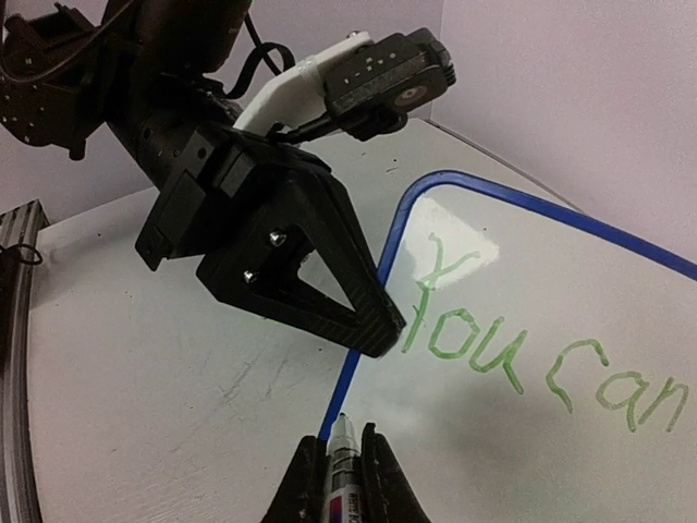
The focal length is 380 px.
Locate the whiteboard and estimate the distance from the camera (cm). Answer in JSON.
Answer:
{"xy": [566, 457], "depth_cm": 11.9}

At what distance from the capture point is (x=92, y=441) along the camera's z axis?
0.23 m

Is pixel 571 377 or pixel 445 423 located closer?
pixel 571 377

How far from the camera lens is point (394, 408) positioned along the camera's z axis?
154mm

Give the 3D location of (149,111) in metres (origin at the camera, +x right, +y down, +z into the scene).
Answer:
(-0.098, -0.077, 0.165)

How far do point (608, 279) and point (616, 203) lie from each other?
470 millimetres

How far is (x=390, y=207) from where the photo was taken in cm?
46.6

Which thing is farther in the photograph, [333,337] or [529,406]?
[333,337]

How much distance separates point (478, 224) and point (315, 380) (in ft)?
0.64

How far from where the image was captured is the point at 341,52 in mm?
133

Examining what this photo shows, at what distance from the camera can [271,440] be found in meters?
0.24

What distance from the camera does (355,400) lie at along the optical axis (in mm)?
162

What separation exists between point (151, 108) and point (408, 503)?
19.6cm

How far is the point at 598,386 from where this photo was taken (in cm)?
11.5

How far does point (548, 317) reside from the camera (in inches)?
4.91

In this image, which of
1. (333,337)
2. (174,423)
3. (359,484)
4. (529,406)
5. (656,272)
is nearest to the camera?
(359,484)

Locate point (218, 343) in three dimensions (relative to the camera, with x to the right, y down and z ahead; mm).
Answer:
(-105, 70, 306)

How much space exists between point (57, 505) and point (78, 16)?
1.082 feet
